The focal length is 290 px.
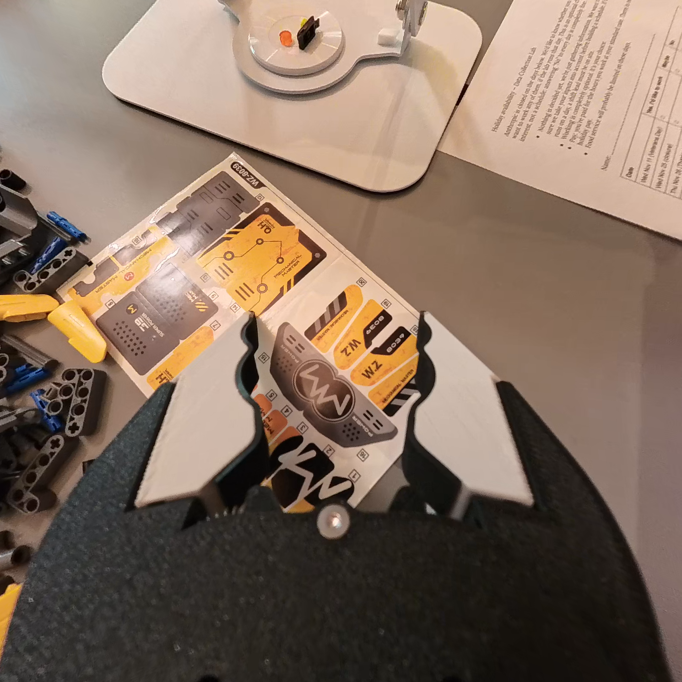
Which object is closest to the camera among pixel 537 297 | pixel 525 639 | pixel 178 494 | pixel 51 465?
pixel 525 639

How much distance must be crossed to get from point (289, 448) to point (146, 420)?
0.07 metres

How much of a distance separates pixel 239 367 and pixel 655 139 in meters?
0.28

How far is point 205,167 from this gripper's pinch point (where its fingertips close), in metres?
0.13

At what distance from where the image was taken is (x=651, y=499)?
0.13m

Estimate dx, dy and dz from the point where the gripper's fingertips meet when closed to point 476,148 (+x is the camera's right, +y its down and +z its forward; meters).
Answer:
(0.085, -0.107, 0.028)

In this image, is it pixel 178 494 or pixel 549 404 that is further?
pixel 549 404

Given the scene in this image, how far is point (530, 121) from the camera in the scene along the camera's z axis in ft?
0.61

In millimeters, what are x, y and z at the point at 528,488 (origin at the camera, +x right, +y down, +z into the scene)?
(40, 32, 62)

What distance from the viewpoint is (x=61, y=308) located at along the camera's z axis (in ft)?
0.47

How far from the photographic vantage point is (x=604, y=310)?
6.07 inches

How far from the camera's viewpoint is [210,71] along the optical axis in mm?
191

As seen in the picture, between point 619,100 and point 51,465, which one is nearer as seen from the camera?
point 51,465

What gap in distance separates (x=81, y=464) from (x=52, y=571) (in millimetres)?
113

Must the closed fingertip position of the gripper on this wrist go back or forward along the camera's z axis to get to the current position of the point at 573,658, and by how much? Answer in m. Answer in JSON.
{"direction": "back", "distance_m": 0.114}

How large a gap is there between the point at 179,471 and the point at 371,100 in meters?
0.23

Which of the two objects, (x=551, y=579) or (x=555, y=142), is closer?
(x=551, y=579)

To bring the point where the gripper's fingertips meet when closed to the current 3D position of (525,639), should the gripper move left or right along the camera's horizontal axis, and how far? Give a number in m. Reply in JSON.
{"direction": "right", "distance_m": 0.026}

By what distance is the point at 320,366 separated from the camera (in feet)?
0.48

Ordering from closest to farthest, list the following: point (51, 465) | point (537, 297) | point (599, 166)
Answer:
point (51, 465) → point (537, 297) → point (599, 166)

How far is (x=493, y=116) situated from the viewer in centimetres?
18.6

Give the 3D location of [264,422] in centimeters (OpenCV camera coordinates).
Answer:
(-3.7, 4.0, 13.9)

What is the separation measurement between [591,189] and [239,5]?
0.867 feet

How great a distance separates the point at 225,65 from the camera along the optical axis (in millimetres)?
192

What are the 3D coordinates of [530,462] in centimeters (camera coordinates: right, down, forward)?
(4.4, 2.8, 6.7)

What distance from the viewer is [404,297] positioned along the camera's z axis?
0.16 m

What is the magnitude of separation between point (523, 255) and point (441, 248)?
0.05 metres
